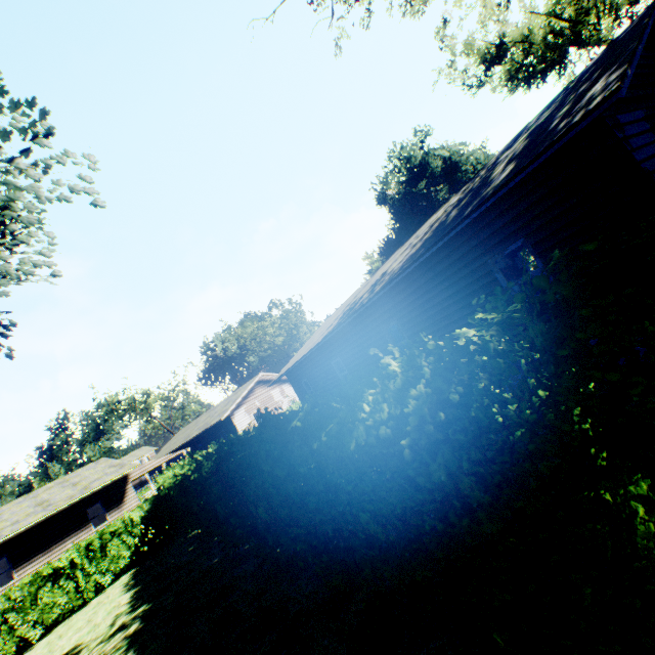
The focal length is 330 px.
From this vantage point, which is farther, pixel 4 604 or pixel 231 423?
pixel 231 423

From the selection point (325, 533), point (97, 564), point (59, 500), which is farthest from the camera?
point (59, 500)

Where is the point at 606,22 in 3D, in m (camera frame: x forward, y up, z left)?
(20.55, 19.17, -17.50)

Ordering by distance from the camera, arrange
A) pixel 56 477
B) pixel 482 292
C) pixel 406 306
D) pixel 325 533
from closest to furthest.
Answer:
pixel 325 533, pixel 482 292, pixel 406 306, pixel 56 477

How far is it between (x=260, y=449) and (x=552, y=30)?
32.1 meters

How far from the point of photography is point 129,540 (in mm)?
15305

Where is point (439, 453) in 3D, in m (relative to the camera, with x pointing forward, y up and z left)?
(2.36, -0.91, -0.81)

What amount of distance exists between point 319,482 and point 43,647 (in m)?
14.9

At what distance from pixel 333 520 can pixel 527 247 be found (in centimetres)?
666

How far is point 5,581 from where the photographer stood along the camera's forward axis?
82.6ft

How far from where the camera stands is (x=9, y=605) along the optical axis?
12234 mm

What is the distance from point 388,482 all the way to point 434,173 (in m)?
62.7

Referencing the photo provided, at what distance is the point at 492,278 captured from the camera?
316 inches

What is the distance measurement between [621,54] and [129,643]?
635 inches

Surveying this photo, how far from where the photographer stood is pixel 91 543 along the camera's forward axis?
14.5 m

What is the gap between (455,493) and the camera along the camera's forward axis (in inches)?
115

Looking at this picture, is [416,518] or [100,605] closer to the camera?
[416,518]

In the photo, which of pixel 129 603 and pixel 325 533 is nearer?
pixel 325 533

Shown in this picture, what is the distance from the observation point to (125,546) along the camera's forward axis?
597 inches

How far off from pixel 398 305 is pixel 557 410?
343 inches

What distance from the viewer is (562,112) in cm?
639

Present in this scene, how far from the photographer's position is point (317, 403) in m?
3.81

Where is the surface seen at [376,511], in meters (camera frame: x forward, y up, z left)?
(3.56, -2.00, -0.53)
